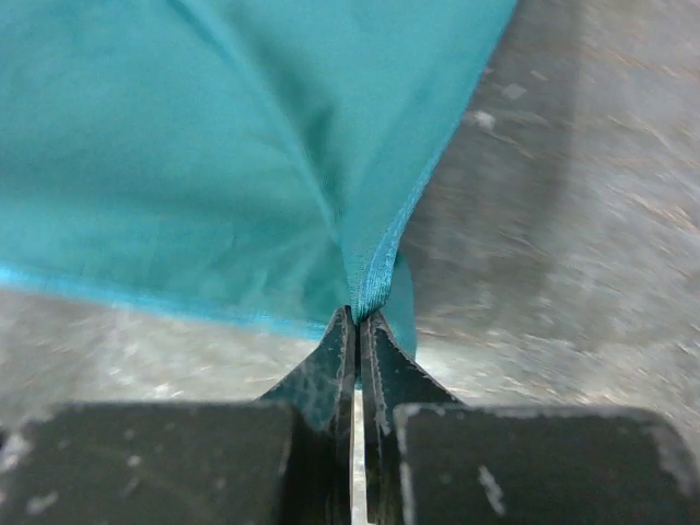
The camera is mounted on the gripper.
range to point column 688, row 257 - 0.19 m.
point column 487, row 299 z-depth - 0.22 m.
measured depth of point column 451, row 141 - 0.23 m.
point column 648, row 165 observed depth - 0.20 m.
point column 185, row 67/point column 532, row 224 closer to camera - Point column 532, row 224.
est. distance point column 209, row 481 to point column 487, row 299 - 0.20 m.
